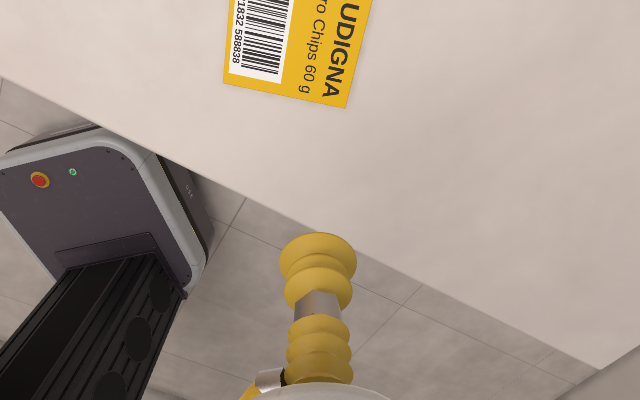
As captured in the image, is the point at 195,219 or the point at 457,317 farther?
the point at 457,317

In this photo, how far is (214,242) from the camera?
1456 mm

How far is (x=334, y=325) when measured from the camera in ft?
0.310

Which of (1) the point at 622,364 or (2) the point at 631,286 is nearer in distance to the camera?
(2) the point at 631,286

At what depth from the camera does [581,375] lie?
1891mm

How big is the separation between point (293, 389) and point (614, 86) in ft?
1.711

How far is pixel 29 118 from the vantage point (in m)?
1.204

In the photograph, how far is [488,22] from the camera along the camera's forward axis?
0.396 meters

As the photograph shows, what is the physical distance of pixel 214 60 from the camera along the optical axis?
1.356 feet

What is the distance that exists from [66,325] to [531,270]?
1.031 m

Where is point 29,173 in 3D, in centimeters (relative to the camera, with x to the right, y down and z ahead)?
(-77.6, -7.1, 102.3)

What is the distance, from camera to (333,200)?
0.504 m

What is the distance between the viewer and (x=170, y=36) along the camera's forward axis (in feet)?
1.315

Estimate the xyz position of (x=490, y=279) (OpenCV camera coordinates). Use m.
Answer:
(0.257, 0.120, 0.577)

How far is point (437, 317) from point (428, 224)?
1297 mm

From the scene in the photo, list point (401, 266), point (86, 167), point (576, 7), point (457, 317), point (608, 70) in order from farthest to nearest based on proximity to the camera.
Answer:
point (457, 317)
point (86, 167)
point (401, 266)
point (608, 70)
point (576, 7)

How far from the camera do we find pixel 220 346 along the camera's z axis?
1.759 m

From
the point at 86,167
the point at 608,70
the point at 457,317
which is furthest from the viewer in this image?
the point at 457,317

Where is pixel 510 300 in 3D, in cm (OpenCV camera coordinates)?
(29.8, 15.7, 60.0)

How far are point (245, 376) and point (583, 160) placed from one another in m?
1.805

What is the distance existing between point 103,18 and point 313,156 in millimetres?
263

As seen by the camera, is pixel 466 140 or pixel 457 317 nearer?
pixel 466 140

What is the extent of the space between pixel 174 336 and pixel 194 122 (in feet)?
5.056
